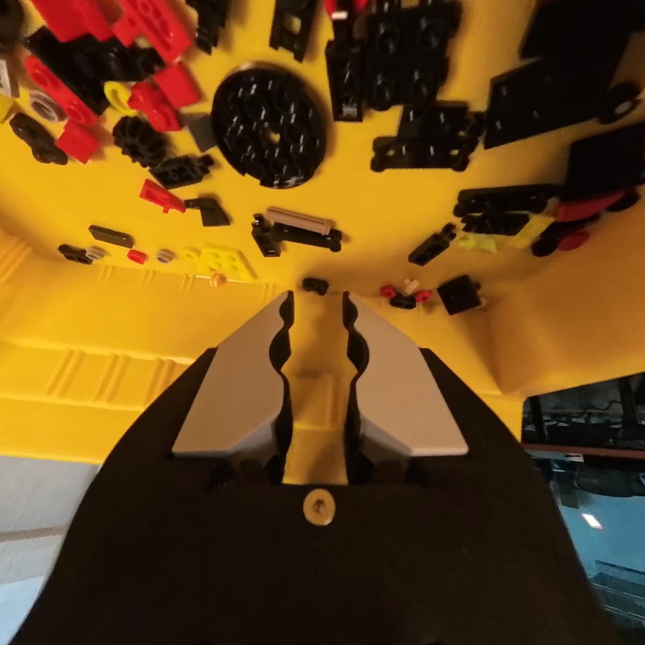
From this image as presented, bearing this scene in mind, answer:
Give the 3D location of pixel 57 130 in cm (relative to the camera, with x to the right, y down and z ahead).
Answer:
(-8.5, -6.1, 8.6)

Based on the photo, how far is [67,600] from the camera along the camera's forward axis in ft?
0.139

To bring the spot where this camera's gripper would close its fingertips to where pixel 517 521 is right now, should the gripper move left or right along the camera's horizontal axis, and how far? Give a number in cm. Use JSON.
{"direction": "right", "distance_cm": 3.7}

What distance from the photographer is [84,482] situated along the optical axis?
5.986ft

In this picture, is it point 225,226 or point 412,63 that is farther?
point 225,226

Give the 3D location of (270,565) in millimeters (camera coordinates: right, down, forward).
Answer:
(-8, 39, 43)

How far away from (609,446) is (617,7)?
187.0 centimetres

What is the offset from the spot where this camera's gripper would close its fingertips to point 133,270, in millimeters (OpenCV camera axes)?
(-110, -15, 5)

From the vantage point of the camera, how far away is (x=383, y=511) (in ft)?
0.162

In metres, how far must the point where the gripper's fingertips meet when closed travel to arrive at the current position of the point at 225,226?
0.061

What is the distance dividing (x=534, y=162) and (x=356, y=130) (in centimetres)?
5.4

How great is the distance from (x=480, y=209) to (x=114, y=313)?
180mm

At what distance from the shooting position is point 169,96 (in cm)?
7.0

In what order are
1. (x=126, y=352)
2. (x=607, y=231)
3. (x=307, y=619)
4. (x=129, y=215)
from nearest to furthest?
1. (x=307, y=619)
2. (x=607, y=231)
3. (x=129, y=215)
4. (x=126, y=352)

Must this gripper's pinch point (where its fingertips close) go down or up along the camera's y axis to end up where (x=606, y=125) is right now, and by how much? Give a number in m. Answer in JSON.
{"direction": "up", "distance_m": 0.037}

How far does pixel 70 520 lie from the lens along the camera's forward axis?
1.744 metres

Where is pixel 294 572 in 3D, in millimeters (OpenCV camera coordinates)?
(-4, 39, 42)

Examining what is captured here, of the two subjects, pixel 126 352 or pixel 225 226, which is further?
pixel 126 352

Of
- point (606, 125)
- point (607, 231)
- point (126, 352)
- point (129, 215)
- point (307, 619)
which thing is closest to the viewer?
point (307, 619)

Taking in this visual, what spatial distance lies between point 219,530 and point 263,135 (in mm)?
95

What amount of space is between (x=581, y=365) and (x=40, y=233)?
0.829ft

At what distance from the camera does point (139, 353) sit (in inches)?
5.58

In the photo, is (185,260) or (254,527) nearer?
(254,527)

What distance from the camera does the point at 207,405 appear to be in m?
0.074

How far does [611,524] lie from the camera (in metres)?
2.915

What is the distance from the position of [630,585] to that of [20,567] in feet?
17.686

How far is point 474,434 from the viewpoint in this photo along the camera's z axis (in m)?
0.068
